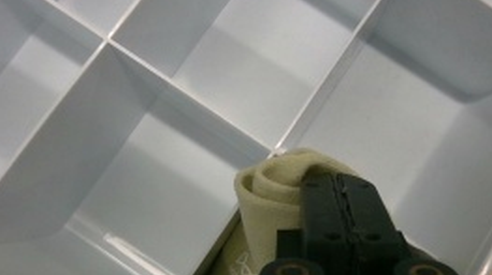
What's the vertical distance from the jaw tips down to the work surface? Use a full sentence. The fingertips are 6.6 centimeters off the work surface.
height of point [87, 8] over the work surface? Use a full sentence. Relative to the work surface, the height of point [87, 8] is 0.0 centimeters.
